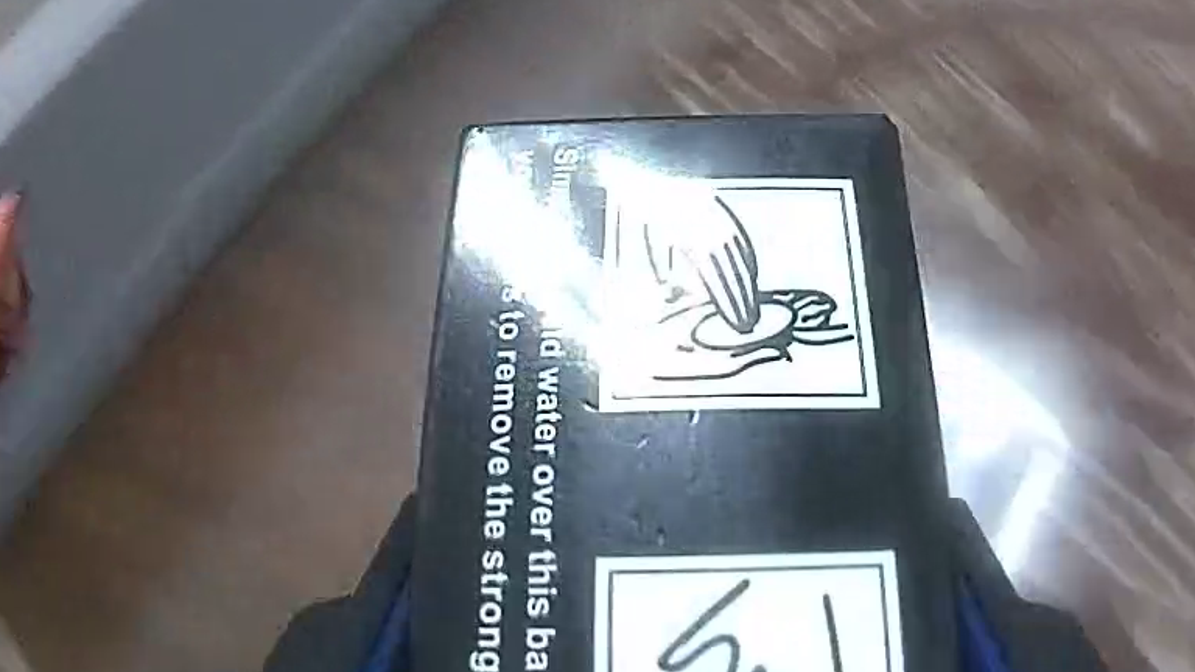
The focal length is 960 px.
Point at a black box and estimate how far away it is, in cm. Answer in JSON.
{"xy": [679, 528], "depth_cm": 9.6}
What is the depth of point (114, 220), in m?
0.264
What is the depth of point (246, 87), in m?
0.295
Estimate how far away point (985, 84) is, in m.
0.287
